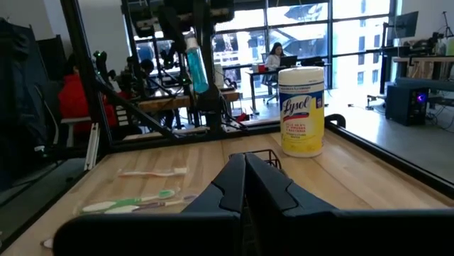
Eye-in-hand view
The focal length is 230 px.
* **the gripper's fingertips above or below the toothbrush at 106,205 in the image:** above
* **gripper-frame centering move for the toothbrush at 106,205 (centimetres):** left 24; down 25
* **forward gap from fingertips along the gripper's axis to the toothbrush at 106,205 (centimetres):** 27
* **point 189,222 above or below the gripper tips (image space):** below
